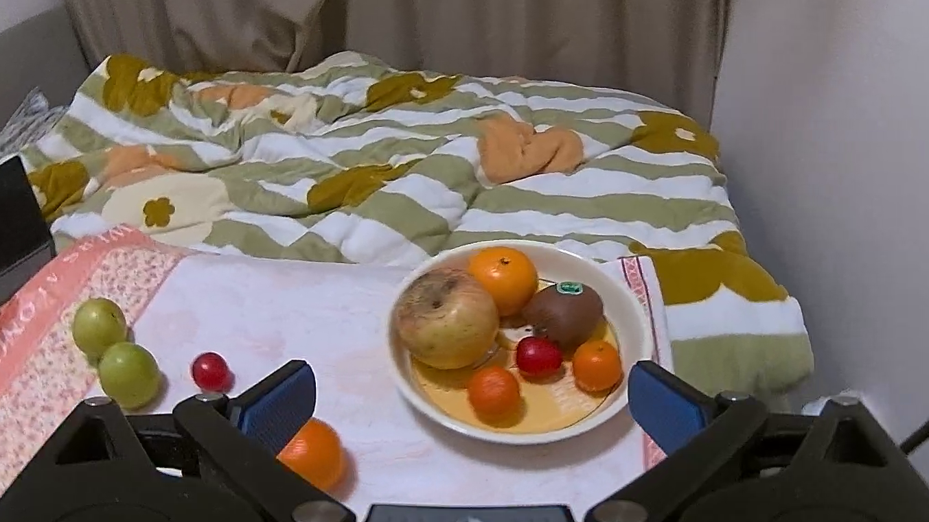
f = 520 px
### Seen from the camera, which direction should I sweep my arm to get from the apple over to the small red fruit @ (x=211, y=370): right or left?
Left.

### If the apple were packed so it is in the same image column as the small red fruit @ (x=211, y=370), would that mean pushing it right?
No.

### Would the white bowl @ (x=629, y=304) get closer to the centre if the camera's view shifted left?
No.

